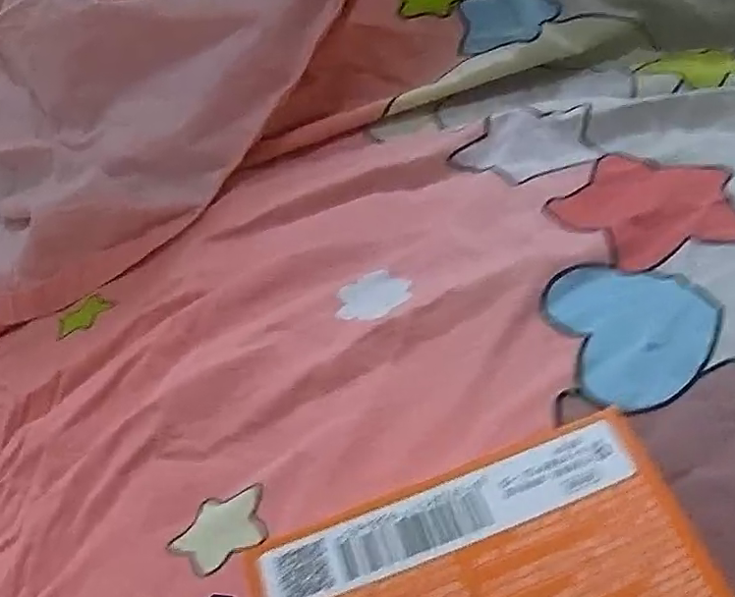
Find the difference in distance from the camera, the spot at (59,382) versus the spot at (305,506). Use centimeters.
8.5 centimetres.
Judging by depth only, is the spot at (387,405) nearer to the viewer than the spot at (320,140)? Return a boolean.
True
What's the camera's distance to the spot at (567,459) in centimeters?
12.9 centimetres.
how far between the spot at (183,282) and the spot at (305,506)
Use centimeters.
13.7 centimetres.
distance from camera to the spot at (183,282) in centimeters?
26.7 centimetres.
